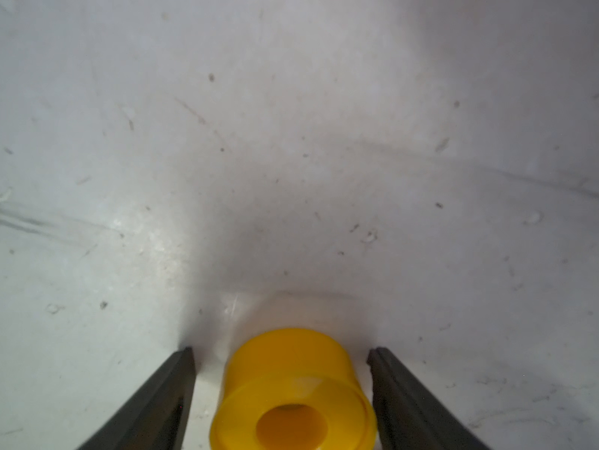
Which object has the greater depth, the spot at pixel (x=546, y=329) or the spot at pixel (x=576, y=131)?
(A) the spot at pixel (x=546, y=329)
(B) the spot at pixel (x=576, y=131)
(A) the spot at pixel (x=546, y=329)

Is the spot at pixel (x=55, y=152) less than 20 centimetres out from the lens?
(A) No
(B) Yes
(B) Yes

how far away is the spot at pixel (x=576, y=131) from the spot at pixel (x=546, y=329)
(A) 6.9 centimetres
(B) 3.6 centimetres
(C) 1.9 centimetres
(A) 6.9 centimetres

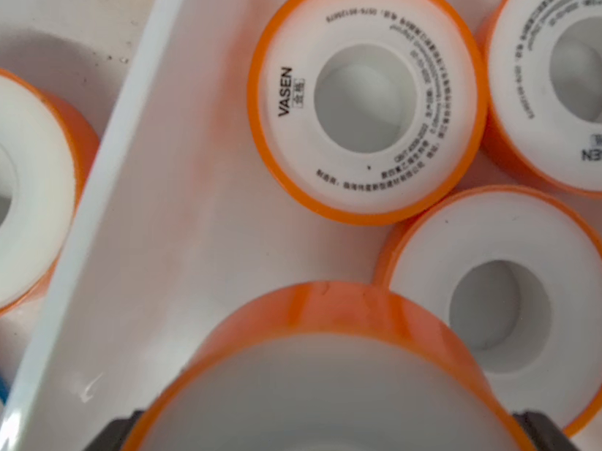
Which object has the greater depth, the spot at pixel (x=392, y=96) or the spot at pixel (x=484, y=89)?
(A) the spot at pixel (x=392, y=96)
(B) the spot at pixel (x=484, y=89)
(A) the spot at pixel (x=392, y=96)

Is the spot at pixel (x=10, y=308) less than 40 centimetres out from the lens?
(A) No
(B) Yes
(B) Yes

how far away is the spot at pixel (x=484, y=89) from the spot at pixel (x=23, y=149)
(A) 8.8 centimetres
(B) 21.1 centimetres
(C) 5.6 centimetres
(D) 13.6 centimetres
(D) 13.6 centimetres

